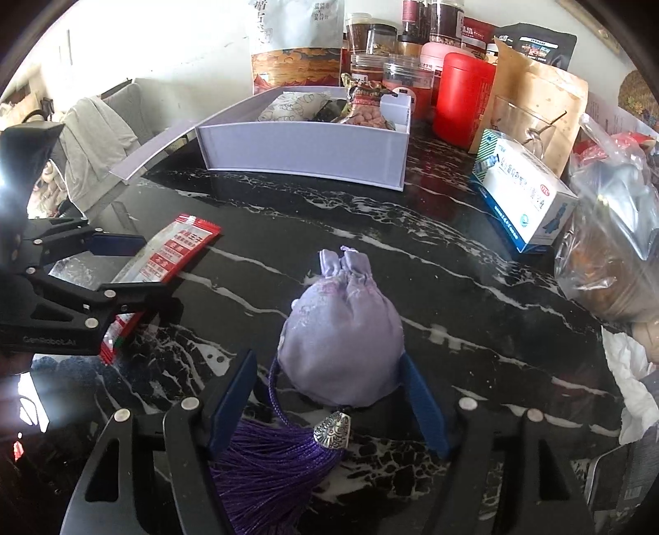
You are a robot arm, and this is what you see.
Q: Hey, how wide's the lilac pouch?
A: 5.4 centimeters.
